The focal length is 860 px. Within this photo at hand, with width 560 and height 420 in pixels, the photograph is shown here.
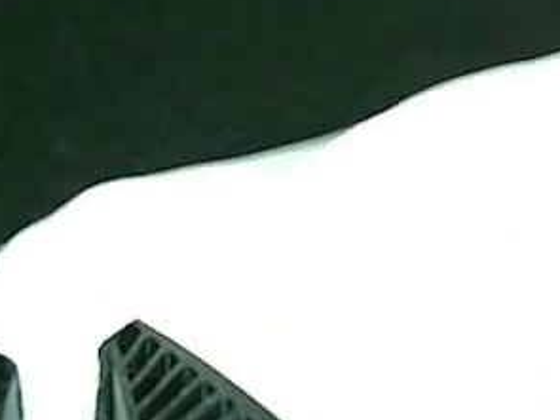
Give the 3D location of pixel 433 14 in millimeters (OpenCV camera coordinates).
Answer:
(28, -36, 165)

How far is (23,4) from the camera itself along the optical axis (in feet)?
0.515

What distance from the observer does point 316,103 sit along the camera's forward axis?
16.5 cm

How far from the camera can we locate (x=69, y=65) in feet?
0.524

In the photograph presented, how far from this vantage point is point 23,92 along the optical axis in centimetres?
16.0

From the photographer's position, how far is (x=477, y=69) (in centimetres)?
16.5

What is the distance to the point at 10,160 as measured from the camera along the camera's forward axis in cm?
16.1

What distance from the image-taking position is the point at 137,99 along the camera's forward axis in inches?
6.38

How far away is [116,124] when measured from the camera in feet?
0.532

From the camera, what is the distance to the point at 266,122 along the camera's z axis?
0.538 feet

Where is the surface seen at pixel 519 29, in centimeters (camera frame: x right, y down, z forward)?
(4.3, -3.3, 16.6)
